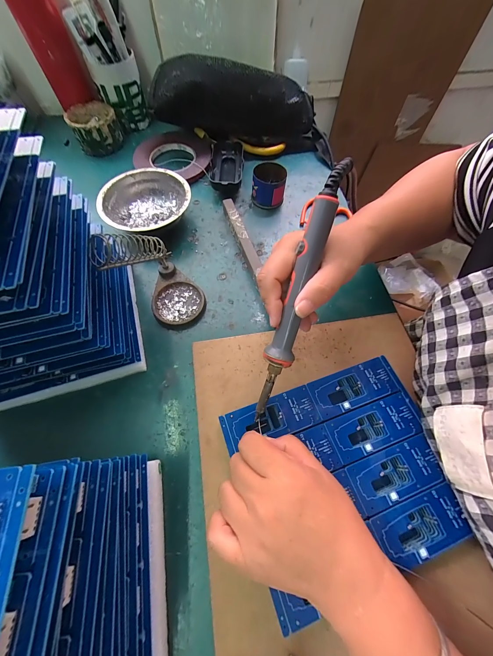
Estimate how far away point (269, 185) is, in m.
0.370
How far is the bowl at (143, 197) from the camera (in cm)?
37.0
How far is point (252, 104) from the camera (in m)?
0.376
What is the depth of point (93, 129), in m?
0.416
